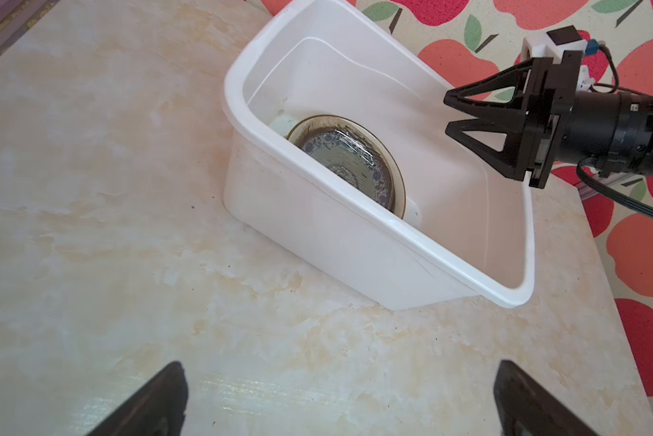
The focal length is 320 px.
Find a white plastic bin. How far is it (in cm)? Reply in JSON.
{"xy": [321, 62], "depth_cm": 41.5}
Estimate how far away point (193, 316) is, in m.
0.32
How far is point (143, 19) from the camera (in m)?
0.45
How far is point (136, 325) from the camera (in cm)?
29.3
